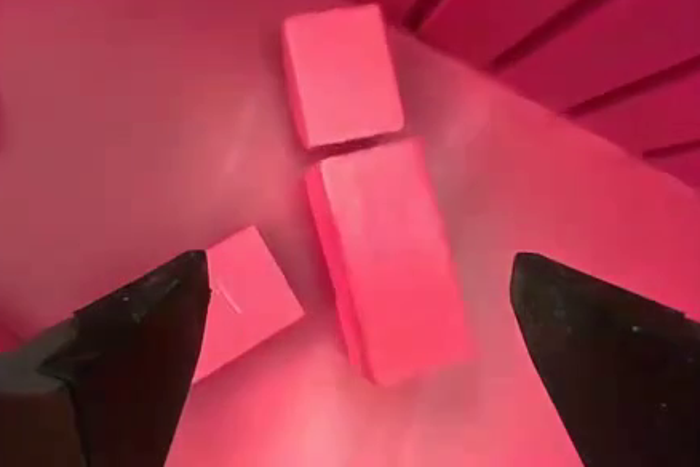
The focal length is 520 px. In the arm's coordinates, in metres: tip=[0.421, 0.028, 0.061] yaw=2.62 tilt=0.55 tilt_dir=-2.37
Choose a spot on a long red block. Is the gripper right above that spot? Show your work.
Long red block: at (389, 263)
Spot straight below the gripper: (322, 276)
Error right in the picture ≈ 0.017 m
Error up in the picture ≈ 0.003 m
Picture right, in the arm's axes = (cos(yaw), sin(yaw)) = (cos(2.62), sin(2.62)) = (-0.867, 0.498)
Picture up, in the arm's axes = (-sin(yaw), cos(yaw)) = (-0.498, -0.867)
Move = error right * picture right + error up * picture up = 0.017 * (-0.867, 0.498) + 0.003 * (-0.498, -0.867) = (-0.016, 0.006) m
Goal = tip + move = (0.421, 0.028) + (-0.016, 0.006) = (0.405, 0.034) m
Length of the move = sqrt((-0.016)^2 + 0.006^2) = 0.017 m
Lined up (within 0.02 m)? 0.017 < 0.02, so yes
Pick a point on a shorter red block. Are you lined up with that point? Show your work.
Shorter red block: at (342, 72)
Spot straight below the gripper: (322, 276)
Error right in the picture ≈ 0.004 m
Error up in the picture ≈ 0.059 m
Picture right, in the arm's axes = (cos(yaw), sin(yaw)) = (cos(2.62), sin(2.62)) = (-0.867, 0.498)
Picture up, in the arm's axes = (-sin(yaw), cos(yaw)) = (-0.498, -0.867)
Move = error right * picture right + error up * picture up = 0.004 * (-0.867, 0.498) + 0.059 * (-0.498, -0.867) = (-0.033, -0.049) m
Goal = tip + move = (0.421, 0.028) + (-0.033, -0.049) = (0.388, -0.021) m
Length of the move = sqrt((-0.033)^2 + (-0.049)^2) = 0.059 m
Lined up (within 0.02 m)? 0.059 >= 0.02, so no
